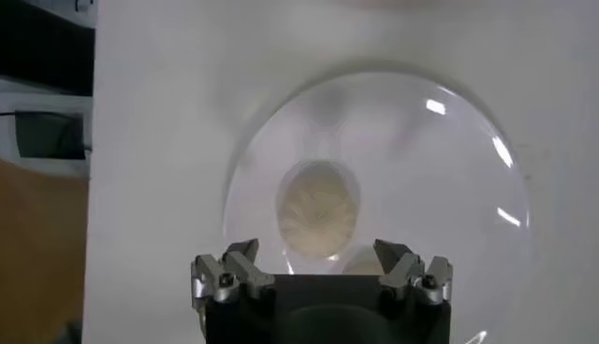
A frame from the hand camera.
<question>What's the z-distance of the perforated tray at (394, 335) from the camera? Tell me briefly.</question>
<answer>I don't see a perforated tray.</answer>
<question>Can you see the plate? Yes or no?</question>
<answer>Yes.</answer>
